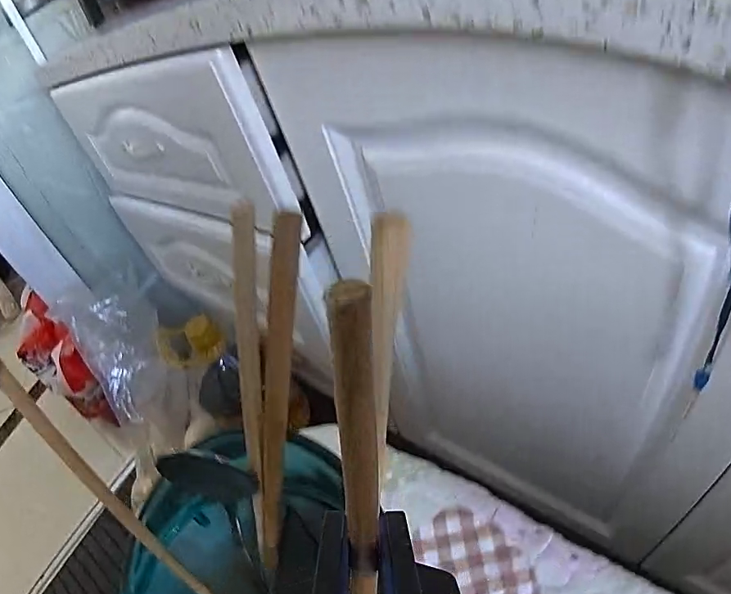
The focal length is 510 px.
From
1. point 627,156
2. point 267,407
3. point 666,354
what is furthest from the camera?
point 666,354

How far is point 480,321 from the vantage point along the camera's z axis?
0.452 meters

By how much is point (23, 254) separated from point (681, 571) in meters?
1.097

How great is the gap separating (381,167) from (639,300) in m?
0.216

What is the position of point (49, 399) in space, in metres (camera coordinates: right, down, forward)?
(-0.905, 0.253, 1.220)

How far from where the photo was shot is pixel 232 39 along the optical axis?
34.3cm

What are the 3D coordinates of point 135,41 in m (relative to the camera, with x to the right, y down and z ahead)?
(-0.214, -0.259, 0.408)

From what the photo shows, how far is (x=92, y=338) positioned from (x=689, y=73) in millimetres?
729

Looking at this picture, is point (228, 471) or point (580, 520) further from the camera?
point (580, 520)

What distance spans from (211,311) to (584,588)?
71.3 cm

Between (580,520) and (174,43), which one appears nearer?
(174,43)

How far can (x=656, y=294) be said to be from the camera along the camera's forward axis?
29.3 centimetres

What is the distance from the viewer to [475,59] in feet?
0.860

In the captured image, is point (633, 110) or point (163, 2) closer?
point (633, 110)

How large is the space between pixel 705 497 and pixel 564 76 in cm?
41.0

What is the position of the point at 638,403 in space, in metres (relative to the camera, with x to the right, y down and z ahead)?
(0.231, 0.080, 0.375)

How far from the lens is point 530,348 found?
16.86 inches

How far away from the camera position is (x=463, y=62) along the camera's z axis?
0.269 m

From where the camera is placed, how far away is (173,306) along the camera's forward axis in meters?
0.922

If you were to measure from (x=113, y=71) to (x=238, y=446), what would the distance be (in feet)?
1.629

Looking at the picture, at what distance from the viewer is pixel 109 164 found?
26.57 inches

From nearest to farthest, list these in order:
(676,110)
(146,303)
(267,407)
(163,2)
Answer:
(267,407) < (676,110) < (163,2) < (146,303)

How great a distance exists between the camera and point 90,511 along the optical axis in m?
0.930
